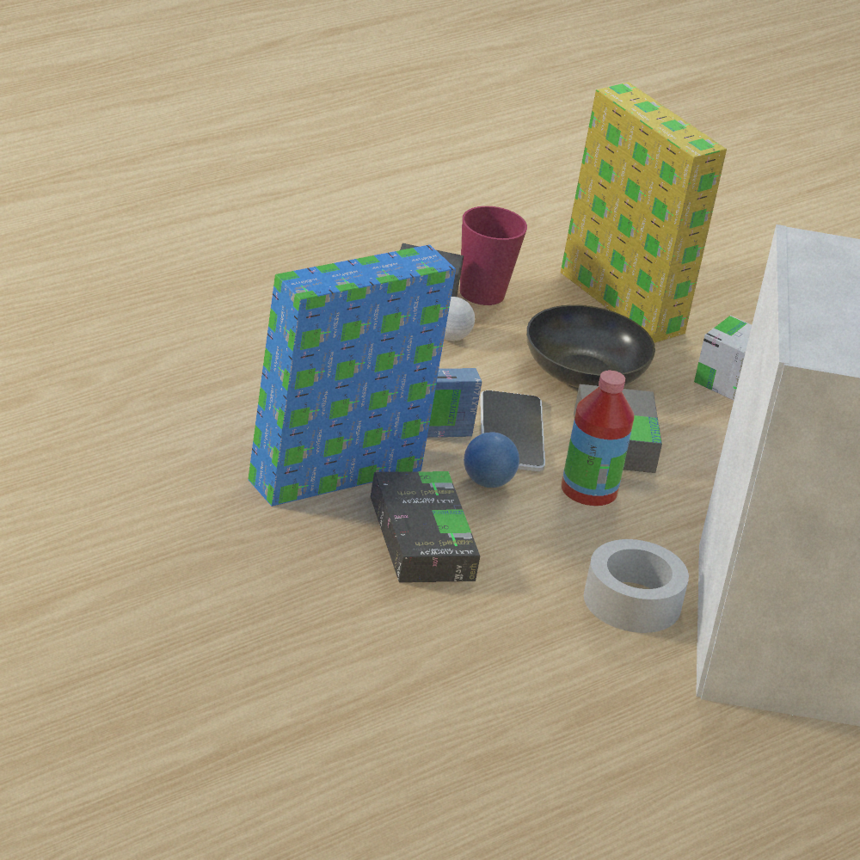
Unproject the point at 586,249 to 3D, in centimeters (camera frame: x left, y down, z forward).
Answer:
(-21.0, -24.1, 391.2)

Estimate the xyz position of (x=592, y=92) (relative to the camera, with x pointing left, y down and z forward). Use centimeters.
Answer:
(-24.7, -51.1, 443.5)

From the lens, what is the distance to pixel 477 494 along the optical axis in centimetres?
350.4

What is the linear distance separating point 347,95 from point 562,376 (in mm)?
804

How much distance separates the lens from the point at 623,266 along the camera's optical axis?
386.1 cm

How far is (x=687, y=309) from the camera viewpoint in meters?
3.858

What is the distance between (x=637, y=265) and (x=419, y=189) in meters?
0.413

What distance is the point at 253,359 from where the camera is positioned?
12.081ft

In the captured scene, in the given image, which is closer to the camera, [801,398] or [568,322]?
[801,398]

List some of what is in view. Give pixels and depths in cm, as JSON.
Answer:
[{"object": "box", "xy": [424, 526], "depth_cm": 336.9}]

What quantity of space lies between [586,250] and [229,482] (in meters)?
0.709

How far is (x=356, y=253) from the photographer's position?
393.6 centimetres

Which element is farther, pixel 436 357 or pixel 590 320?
pixel 590 320

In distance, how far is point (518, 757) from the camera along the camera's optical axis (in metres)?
3.110

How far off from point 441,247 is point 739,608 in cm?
98.1

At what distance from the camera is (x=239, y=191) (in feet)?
13.222

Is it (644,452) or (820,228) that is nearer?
(644,452)

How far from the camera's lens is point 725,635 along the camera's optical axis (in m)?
3.187
